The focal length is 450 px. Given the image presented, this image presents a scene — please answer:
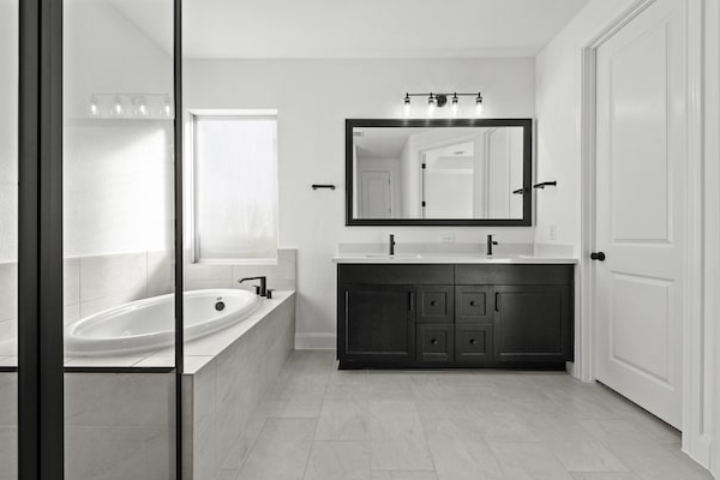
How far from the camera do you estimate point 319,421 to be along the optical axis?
7.34 ft

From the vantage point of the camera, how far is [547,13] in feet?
9.60

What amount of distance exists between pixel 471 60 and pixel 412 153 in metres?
0.88

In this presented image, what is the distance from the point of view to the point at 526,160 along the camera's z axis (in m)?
3.62

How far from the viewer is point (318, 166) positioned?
365 centimetres

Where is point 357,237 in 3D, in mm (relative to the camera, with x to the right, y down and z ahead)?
(-24, -25, 3676)

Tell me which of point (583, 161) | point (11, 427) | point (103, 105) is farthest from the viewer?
point (583, 161)

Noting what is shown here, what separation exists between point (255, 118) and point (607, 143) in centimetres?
269

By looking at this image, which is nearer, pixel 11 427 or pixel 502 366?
pixel 11 427

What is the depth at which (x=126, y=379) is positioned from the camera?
49.4 inches

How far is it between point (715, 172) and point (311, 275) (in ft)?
8.90

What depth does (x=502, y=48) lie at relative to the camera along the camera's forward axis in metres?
3.48

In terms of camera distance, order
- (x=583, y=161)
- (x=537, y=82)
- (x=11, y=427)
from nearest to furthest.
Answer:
(x=11, y=427)
(x=583, y=161)
(x=537, y=82)

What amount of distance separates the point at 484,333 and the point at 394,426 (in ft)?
3.76

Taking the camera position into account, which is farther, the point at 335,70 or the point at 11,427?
the point at 335,70

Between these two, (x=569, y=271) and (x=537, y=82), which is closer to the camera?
(x=569, y=271)

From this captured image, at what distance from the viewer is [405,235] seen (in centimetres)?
368

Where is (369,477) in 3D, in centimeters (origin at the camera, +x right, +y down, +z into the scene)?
(3, 91, 172)

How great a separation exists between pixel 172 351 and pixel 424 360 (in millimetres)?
1934

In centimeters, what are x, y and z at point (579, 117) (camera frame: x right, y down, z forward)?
(140, -79, 285)

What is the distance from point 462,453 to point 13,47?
6.51 feet

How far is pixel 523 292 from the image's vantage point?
9.99 feet

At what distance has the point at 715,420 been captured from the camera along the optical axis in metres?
1.72
